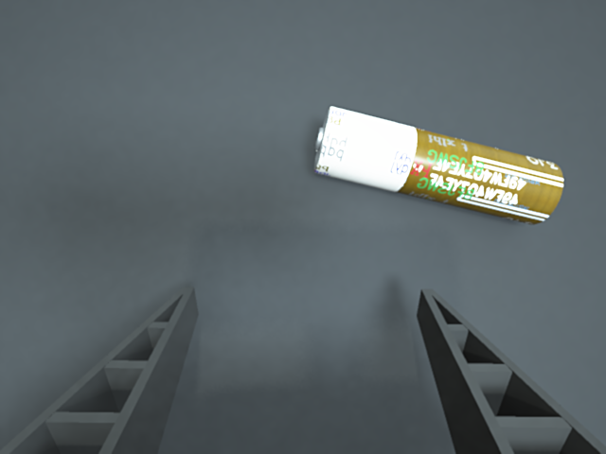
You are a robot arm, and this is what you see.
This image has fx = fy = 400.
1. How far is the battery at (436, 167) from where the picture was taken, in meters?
0.104
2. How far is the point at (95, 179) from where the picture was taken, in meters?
0.105
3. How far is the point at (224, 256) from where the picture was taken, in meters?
0.102
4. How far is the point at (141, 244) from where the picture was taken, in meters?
0.100
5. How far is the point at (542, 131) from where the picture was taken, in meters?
0.139
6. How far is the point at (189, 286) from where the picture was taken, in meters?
0.098
